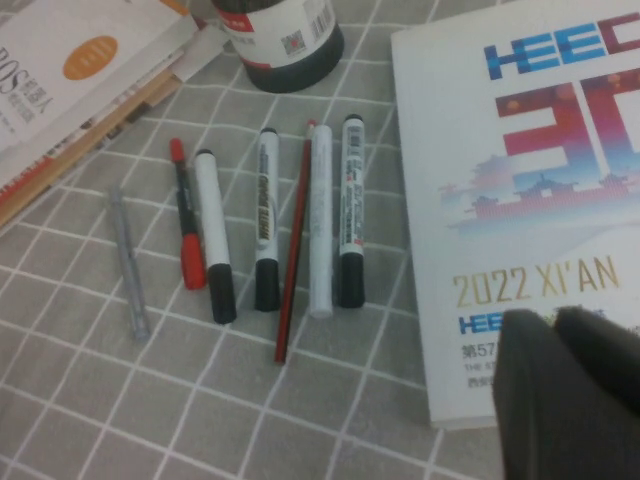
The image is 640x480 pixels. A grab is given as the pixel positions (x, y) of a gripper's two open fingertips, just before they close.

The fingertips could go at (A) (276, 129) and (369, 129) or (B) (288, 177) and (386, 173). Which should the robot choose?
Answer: B

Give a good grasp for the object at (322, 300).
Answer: [[295, 215], [378, 212]]

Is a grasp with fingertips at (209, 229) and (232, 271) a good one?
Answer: No

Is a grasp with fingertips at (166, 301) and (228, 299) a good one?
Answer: No

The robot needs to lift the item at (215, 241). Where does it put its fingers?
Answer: [[193, 239], [242, 222]]

